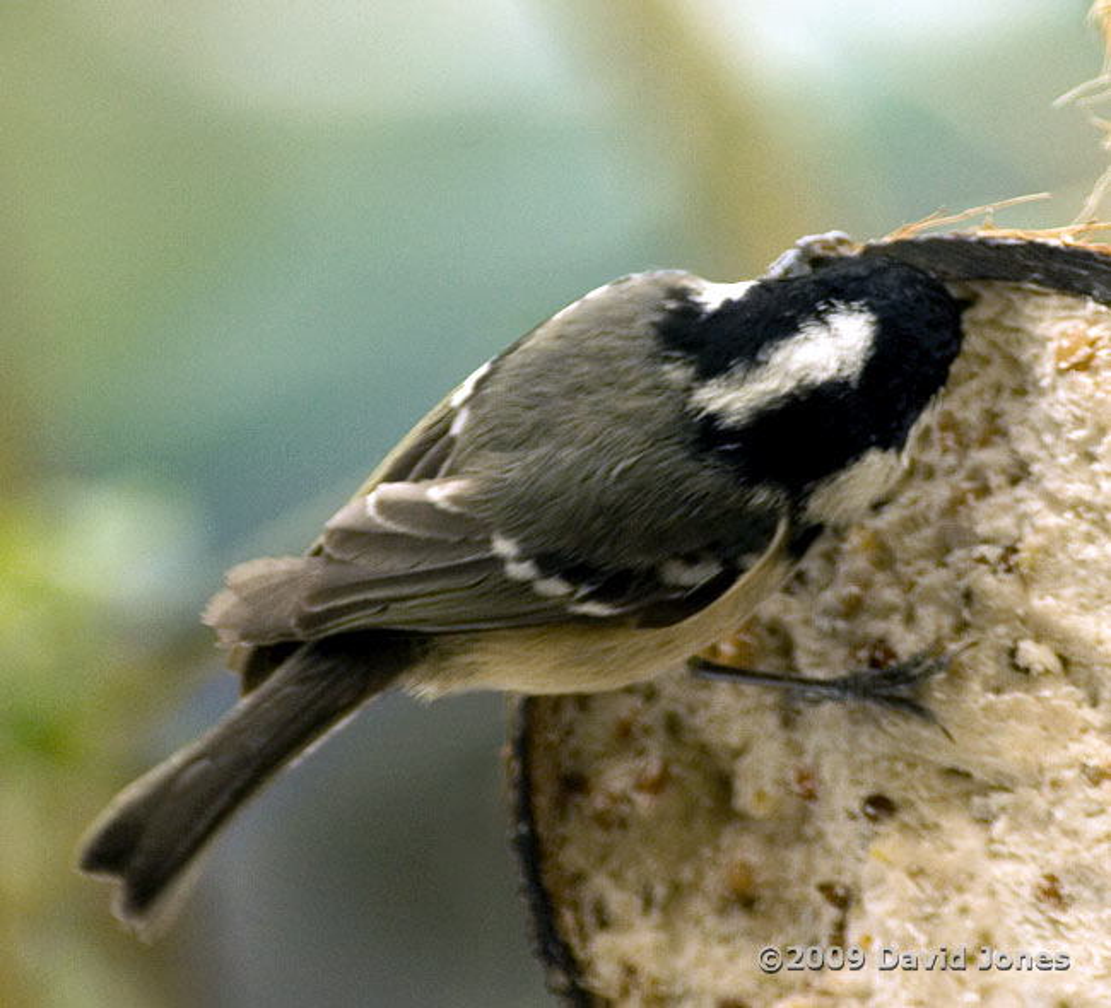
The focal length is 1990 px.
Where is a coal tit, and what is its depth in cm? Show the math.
Location: (566, 521)
Endpoints: (81, 856), (942, 289)
Size in the image = √((942 - 81)² + (856 - 289)²) = 1031 px
Real size ≈ 9.9 cm
Distance = focal length · real size / size in the image = 1990 · 9.9 / 1031 = 19.1 cm
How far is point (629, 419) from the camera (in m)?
0.193
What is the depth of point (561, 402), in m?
0.196
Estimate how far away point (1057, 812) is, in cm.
18.5
